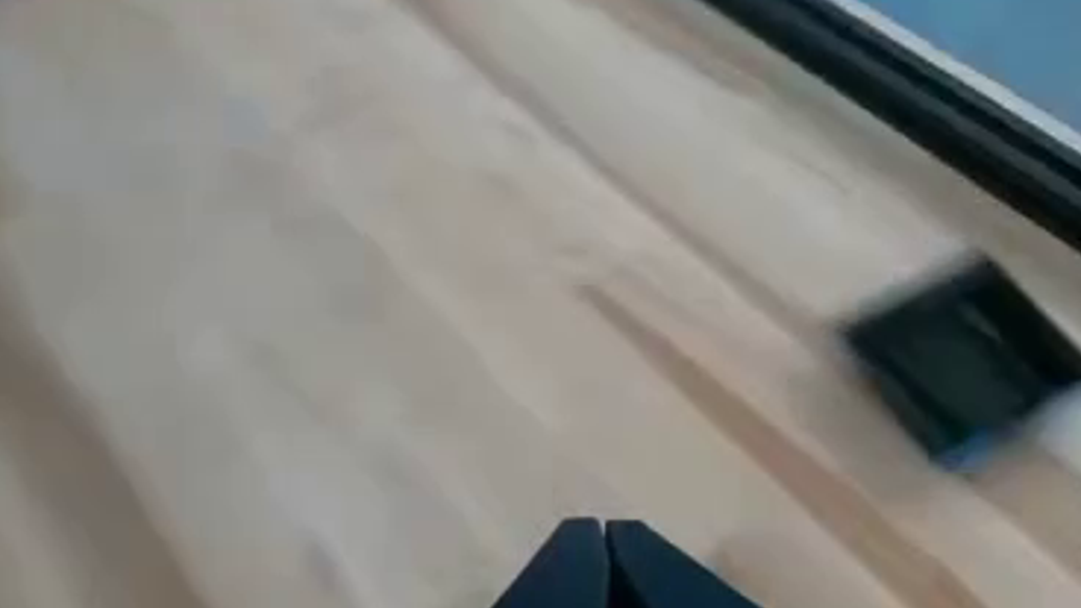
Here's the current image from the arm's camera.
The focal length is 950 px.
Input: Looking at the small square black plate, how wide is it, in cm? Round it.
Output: 6 cm.
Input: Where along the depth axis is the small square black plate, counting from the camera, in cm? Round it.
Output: 32 cm.
